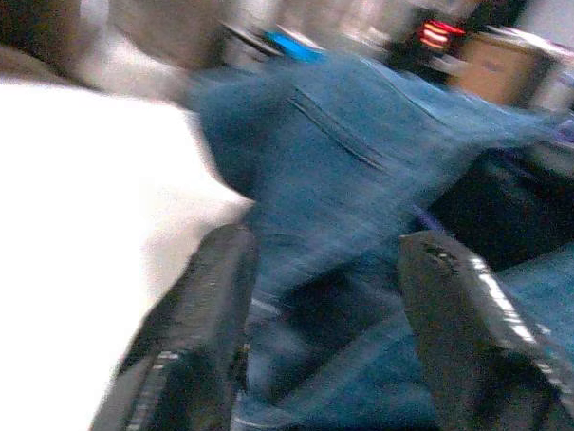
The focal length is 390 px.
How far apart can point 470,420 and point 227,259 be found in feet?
0.175

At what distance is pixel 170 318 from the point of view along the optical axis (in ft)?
0.208

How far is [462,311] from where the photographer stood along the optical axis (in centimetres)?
6.8

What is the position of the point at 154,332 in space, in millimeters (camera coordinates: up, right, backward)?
(-19, -21, -62)

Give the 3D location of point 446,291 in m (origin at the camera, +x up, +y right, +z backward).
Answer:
(-0.015, 0.031, -0.074)

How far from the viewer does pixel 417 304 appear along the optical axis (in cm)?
9.0

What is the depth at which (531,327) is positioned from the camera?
0.062 meters

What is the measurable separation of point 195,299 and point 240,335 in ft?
0.055

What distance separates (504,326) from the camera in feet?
0.201

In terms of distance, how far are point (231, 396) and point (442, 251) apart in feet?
0.169

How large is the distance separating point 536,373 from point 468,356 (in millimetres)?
11

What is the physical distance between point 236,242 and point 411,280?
0.043 meters

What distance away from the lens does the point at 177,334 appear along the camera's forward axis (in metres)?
0.061

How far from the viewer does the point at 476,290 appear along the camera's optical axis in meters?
0.068

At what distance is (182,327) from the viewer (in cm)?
6.1

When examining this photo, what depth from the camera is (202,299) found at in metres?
0.066

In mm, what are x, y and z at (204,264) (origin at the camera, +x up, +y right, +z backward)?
(-10, -16, -75)
